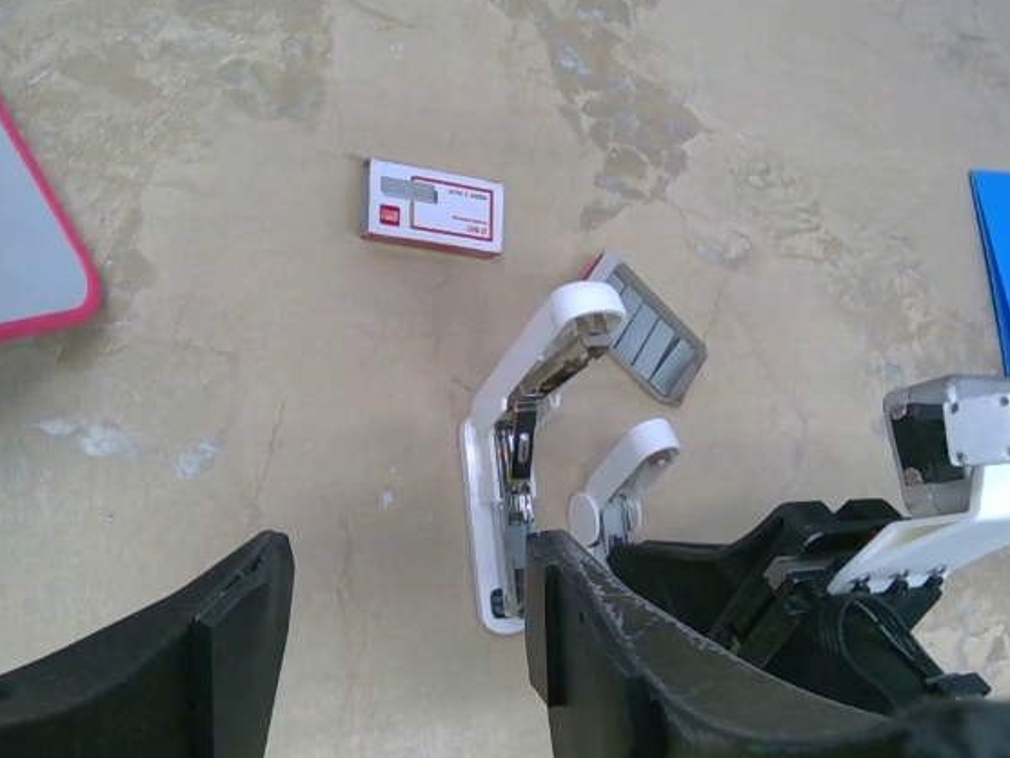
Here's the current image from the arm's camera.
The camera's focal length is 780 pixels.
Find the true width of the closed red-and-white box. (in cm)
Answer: about 3.8cm
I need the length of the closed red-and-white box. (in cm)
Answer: about 6.8cm
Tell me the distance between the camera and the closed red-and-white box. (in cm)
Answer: about 37.2cm
